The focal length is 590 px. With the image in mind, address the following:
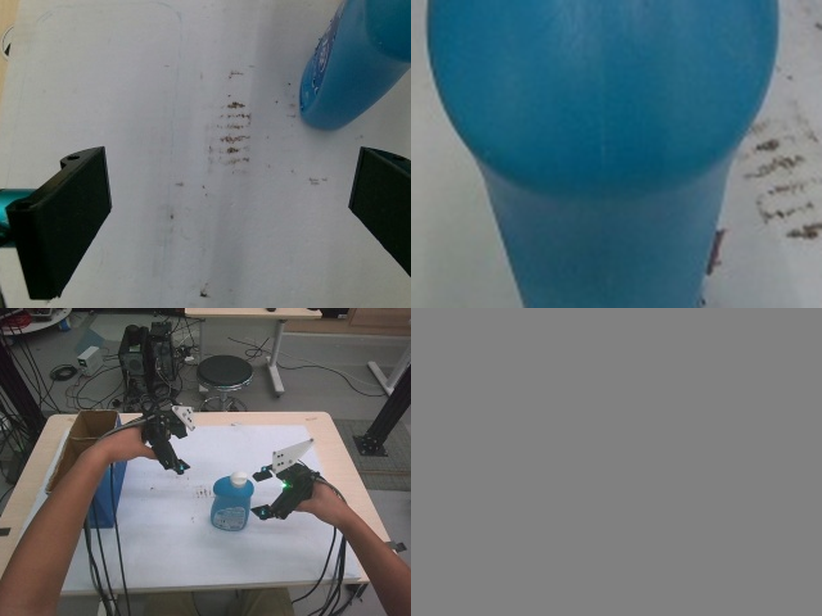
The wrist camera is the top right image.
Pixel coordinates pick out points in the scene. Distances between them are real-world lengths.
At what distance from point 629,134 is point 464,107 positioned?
2.3cm

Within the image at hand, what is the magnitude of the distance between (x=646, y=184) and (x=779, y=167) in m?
0.197

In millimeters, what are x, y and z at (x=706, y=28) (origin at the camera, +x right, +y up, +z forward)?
(11, 15, 75)

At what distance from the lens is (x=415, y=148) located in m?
0.270

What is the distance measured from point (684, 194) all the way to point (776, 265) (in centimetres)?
16.4

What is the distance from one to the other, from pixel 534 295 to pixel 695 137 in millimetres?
55

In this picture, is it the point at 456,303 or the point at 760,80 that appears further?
the point at 456,303

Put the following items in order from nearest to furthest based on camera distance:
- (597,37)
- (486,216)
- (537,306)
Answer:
1. (597,37)
2. (537,306)
3. (486,216)

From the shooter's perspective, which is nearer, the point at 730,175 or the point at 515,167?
the point at 515,167

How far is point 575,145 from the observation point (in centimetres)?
7.3

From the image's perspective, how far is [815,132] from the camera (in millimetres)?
275

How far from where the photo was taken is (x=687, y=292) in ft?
0.379

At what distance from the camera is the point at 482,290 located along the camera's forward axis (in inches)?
8.89

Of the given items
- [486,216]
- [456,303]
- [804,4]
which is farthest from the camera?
[804,4]

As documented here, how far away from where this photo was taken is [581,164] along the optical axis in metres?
0.074

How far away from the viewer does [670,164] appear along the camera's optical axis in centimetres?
7.6

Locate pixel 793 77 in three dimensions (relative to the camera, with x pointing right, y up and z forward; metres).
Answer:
(0.084, 0.036, 0.296)

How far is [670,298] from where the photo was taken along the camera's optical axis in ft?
0.364

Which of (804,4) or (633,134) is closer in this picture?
(633,134)

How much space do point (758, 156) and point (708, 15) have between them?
0.199 m

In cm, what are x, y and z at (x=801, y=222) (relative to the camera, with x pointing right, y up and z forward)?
(7.5, -2.8, 24.6)

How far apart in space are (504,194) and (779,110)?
0.219 meters

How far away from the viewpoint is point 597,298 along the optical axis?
104 mm
